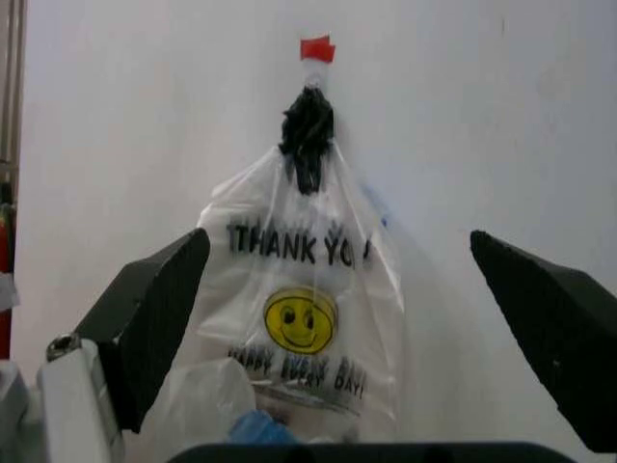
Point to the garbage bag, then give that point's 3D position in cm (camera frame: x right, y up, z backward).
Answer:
(304, 289), at (-0.3, -6.1, -46.3)

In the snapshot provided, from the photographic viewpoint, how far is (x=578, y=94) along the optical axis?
0.38m

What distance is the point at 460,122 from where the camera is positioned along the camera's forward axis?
429mm

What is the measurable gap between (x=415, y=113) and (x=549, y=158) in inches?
6.79

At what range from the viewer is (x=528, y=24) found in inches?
15.81

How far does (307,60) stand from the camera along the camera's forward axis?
511mm

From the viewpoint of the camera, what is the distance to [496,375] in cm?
40.8

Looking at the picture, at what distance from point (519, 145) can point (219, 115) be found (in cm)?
47.2

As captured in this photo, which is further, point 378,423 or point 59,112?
point 59,112

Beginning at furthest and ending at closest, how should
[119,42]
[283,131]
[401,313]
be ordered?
[119,42], [283,131], [401,313]

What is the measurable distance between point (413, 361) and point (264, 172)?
0.30 metres

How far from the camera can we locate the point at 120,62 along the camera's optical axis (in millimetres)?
663

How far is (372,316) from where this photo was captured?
38.6cm

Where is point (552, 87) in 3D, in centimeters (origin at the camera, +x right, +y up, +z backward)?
(31.2, 14.0, -39.2)

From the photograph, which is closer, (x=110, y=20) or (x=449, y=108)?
(x=449, y=108)

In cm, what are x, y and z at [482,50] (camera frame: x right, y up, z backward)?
(23.9, 18.7, -42.0)

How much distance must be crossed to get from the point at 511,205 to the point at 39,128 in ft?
3.27

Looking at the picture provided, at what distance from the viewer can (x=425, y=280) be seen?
44.0cm
